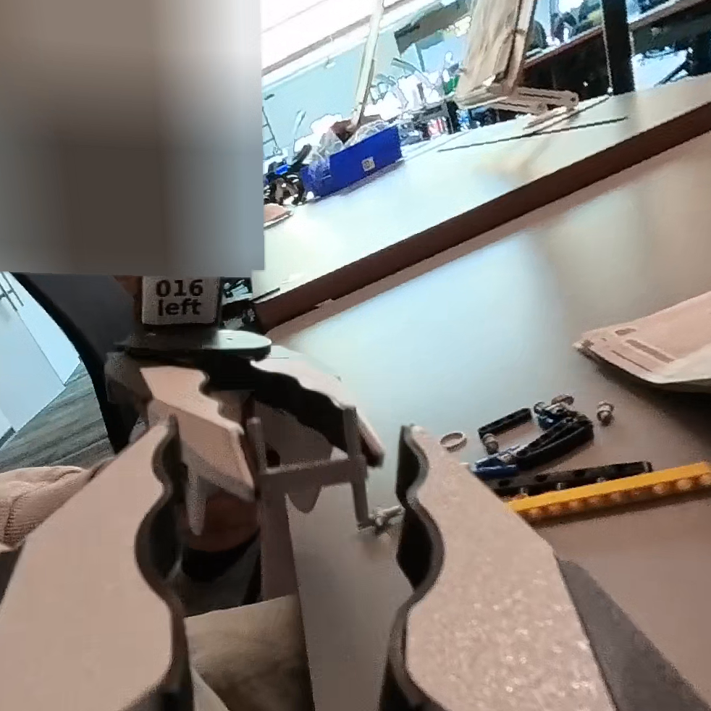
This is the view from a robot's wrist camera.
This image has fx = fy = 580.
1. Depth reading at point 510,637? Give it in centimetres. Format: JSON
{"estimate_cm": 7.4}
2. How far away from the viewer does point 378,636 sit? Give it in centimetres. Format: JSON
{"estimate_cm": 21.7}
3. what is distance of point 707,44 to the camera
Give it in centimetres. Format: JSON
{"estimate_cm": 300.4}
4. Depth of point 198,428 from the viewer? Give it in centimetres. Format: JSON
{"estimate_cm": 18.8}
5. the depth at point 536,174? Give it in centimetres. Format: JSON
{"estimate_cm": 84.4}
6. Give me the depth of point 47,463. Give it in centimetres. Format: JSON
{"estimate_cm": 326.3}
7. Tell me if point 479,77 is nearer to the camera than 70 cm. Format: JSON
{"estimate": false}
